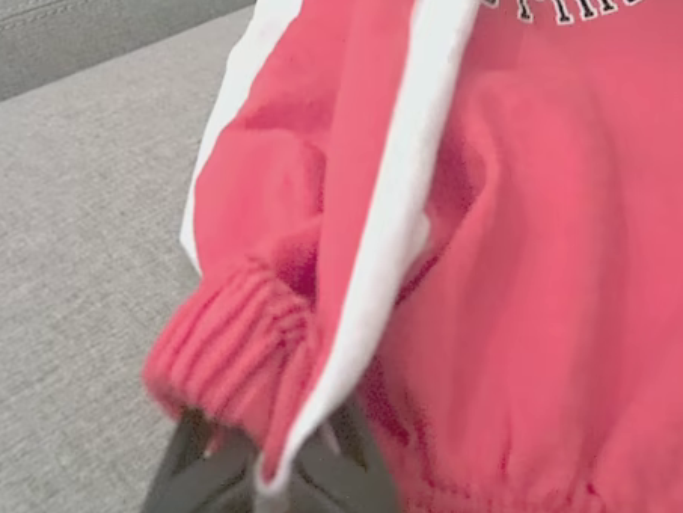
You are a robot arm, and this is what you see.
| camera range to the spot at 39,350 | 0.169 meters |
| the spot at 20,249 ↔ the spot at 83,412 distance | 0.063 meters |
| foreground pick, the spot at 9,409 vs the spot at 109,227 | the spot at 9,409 |
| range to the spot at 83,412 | 0.156 meters |
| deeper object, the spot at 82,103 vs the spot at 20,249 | the spot at 82,103 |
